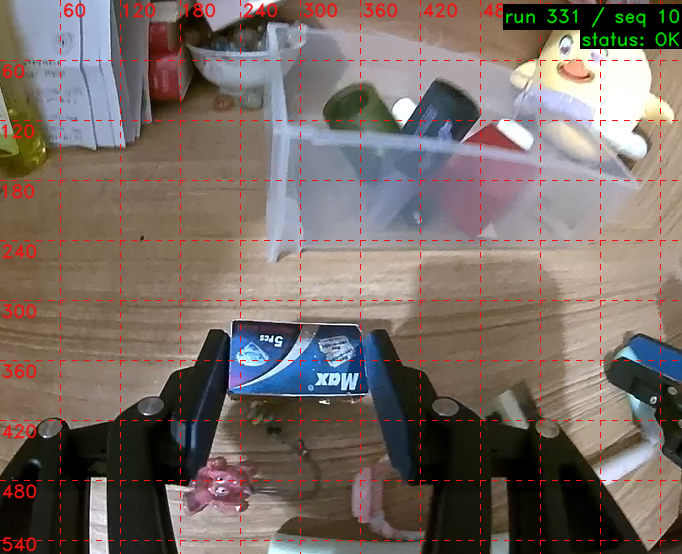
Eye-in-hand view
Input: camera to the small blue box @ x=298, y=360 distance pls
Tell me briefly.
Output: It's about 0.113m away.
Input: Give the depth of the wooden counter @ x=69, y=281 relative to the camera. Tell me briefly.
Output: The camera is 0.146m from the wooden counter @ x=69, y=281.
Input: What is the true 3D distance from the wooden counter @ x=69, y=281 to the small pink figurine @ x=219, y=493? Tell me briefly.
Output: ~0.130m
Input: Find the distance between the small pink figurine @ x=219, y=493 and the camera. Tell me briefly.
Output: Maybe 0.109m.
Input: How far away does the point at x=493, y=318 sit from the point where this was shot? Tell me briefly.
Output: Maybe 0.185m.
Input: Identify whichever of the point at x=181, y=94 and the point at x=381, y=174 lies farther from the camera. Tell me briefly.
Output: The point at x=181, y=94 is deeper.
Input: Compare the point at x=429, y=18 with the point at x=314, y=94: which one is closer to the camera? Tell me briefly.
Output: The point at x=314, y=94.
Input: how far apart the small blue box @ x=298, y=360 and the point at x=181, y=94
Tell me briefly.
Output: I'd say 0.247m.
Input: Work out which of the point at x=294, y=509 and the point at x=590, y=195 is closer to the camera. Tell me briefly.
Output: The point at x=294, y=509 is the nearer one.
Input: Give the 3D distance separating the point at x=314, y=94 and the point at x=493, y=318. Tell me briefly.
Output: It comes to 0.215m.
